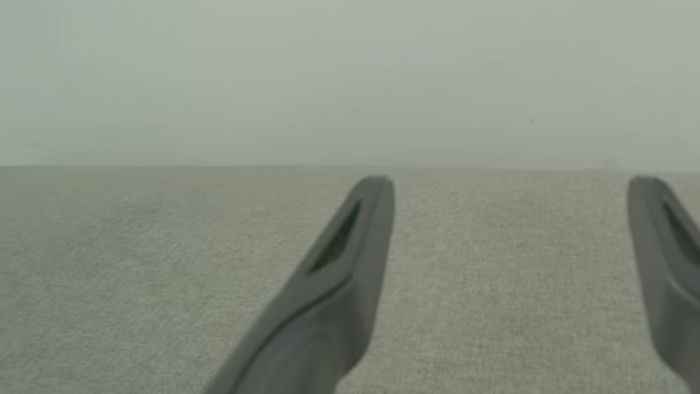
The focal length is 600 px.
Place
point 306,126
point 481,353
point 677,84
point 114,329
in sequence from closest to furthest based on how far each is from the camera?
point 481,353 < point 114,329 < point 677,84 < point 306,126

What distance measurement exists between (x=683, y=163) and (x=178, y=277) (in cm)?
51.6

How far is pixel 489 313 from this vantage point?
31.7 cm

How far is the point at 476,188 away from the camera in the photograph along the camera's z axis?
44.9 cm

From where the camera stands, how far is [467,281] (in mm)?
343

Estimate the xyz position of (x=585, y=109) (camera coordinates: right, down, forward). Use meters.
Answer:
(0.256, -0.096, 0.610)

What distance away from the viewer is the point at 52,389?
13.30 inches

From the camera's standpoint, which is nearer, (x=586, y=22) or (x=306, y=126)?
(x=586, y=22)

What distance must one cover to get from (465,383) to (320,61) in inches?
19.47

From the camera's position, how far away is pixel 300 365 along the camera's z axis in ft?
0.26

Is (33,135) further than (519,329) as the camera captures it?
Yes

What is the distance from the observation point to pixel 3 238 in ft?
1.65

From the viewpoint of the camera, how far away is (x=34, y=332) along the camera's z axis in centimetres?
38.3

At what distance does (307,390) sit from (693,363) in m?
0.05

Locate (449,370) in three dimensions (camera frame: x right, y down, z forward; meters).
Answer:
(0.048, 0.084, 0.289)

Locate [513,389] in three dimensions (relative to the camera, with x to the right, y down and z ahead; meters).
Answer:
(0.075, 0.090, 0.269)

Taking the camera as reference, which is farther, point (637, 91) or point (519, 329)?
point (637, 91)

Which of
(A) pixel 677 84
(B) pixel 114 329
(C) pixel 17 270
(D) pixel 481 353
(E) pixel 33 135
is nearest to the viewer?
(D) pixel 481 353

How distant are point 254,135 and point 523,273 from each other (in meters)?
0.51

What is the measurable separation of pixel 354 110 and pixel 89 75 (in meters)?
0.35

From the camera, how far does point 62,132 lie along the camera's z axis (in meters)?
0.89

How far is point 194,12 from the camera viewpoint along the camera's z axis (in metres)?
0.73

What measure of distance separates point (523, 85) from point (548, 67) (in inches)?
1.40
